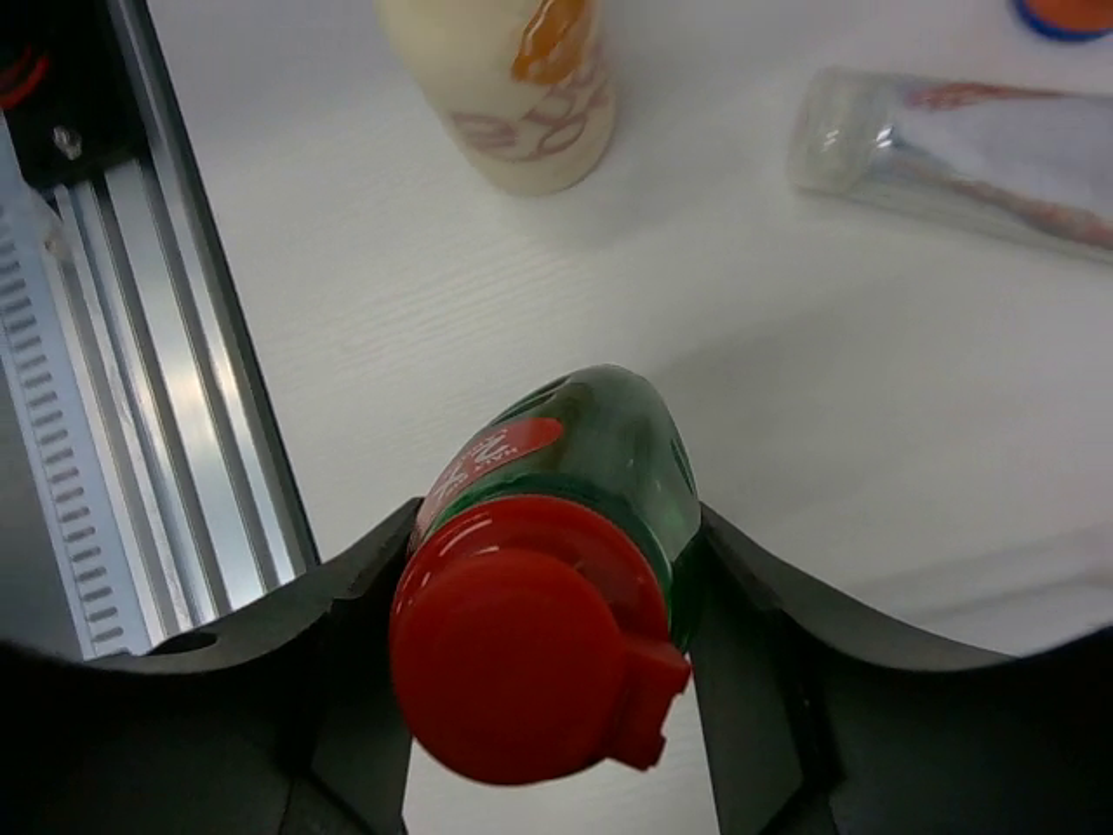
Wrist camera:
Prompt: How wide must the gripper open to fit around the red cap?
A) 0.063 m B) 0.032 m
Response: B) 0.032 m

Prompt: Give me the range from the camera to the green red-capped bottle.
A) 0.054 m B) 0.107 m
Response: B) 0.107 m

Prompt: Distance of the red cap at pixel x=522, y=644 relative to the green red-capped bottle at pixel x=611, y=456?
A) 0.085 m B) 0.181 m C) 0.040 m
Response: C) 0.040 m

